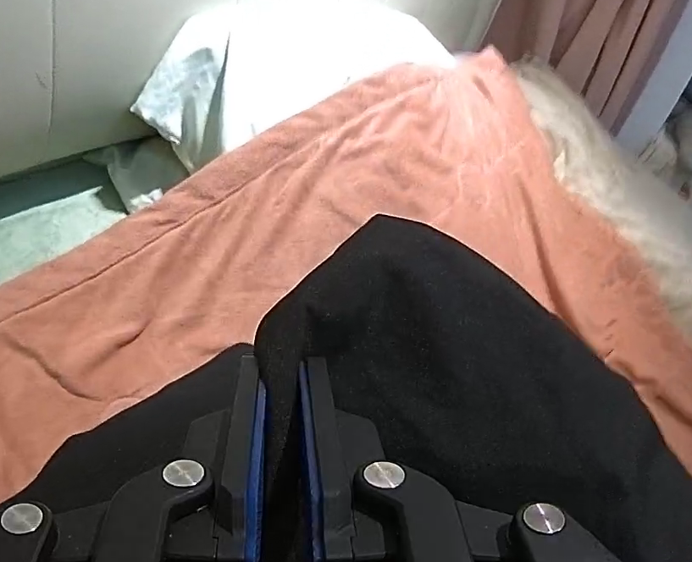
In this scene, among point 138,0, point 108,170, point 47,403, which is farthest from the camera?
point 108,170

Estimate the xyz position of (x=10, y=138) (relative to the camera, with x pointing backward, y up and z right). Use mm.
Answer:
(-324, 105, -253)

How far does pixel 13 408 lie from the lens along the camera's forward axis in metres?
0.260

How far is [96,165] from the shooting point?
0.446 meters

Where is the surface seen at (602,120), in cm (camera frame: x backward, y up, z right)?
(-122.9, 40.6, 70.2)

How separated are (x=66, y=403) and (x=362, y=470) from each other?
0.887 ft

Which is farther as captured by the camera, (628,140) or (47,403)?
(628,140)

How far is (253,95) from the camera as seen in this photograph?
416 millimetres

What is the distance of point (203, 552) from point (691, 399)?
2.489 feet

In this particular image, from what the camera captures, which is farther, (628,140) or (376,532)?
(628,140)

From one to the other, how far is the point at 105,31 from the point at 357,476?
389mm

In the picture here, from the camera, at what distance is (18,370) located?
27.9 centimetres

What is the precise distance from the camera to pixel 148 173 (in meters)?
0.446

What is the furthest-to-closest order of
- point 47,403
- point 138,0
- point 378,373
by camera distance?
point 138,0 → point 47,403 → point 378,373

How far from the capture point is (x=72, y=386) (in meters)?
0.290

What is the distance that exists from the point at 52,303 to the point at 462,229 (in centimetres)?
33.9

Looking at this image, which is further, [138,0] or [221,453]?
[138,0]

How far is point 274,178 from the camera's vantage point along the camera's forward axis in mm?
392

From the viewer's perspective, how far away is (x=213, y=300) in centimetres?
35.9

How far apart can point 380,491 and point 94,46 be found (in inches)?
15.42

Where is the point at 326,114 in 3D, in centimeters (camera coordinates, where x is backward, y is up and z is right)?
(-42.3, 14.0, -1.5)

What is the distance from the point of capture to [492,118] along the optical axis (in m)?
0.598
